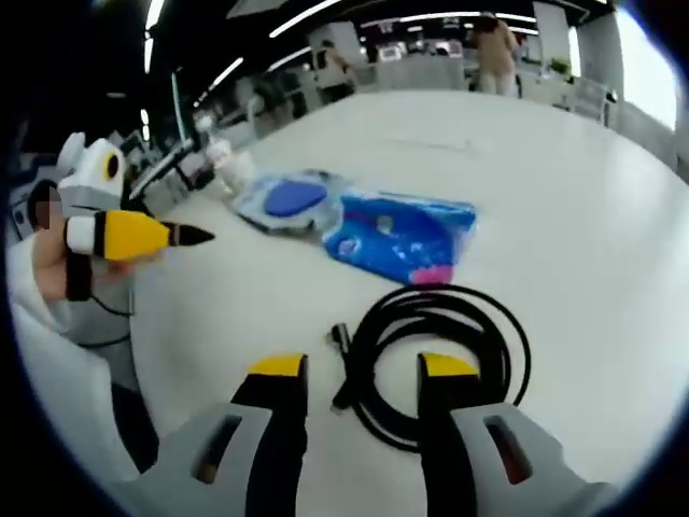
The distance between the camera and point (426,71) comes out to 756 mm.
From point (464,200) to point (516,359) it is 175 mm.
The distance between the lens and point (464,200) is 230 mm.
The image puts point (311,102) at a depth of 3727 mm.
Ranking point (516,359) and point (523,153) by depth, the farther comes out as point (523,153).
The distance of point (426,71) from point (435,205) is about 992 mm.
